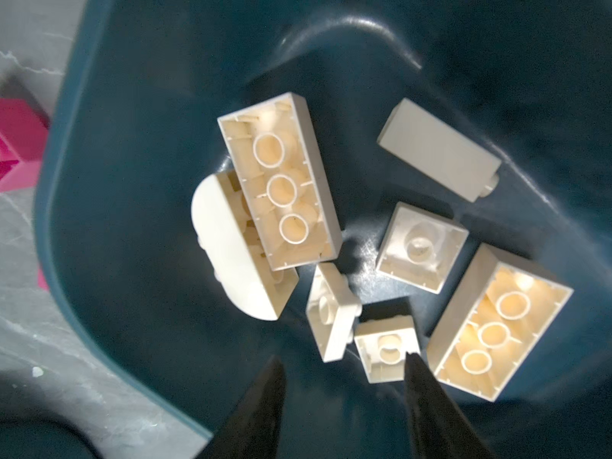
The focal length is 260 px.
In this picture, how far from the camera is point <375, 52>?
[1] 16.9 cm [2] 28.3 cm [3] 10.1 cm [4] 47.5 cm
[3]
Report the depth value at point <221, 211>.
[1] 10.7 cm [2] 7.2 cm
[1]
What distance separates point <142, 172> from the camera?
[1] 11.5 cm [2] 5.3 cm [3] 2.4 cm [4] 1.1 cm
[1]
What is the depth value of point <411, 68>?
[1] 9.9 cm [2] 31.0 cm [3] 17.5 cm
[1]
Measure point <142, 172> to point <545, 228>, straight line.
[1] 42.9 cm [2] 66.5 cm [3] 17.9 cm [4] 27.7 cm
[3]
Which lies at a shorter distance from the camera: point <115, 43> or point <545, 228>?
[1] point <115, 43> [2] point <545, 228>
[1]
